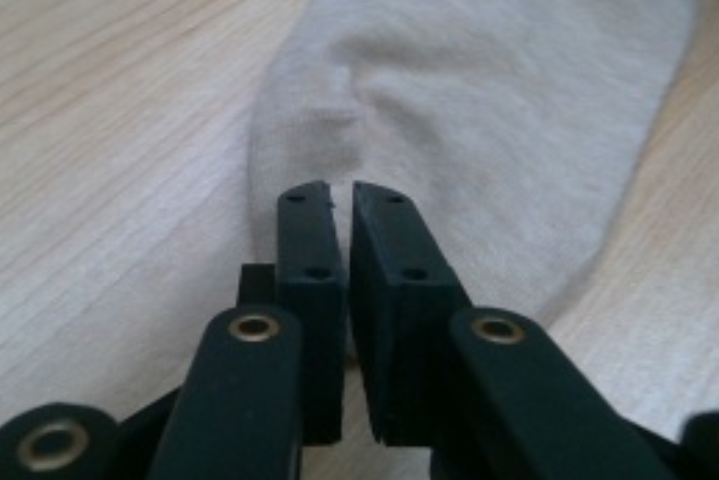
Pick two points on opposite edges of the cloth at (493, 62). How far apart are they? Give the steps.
Actual size ≈ 8.2 cm
Edges: (312, 4), (653, 113)
Size in the image = √((653 - 312)² + (113 - 4)²) = 358 px
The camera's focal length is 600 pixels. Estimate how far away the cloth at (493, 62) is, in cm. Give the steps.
Distance from the camera = focal length × actual size / size in the image = 600 × 8.2 / 358 = 13.7 cm
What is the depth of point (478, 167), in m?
0.12
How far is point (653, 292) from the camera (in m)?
0.12
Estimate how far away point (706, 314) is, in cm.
11.5
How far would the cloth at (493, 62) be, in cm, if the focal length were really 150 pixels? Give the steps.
Distance from the camera = focal length × actual size / size in the image = 150 × 8.2 / 358 = 3.4 cm
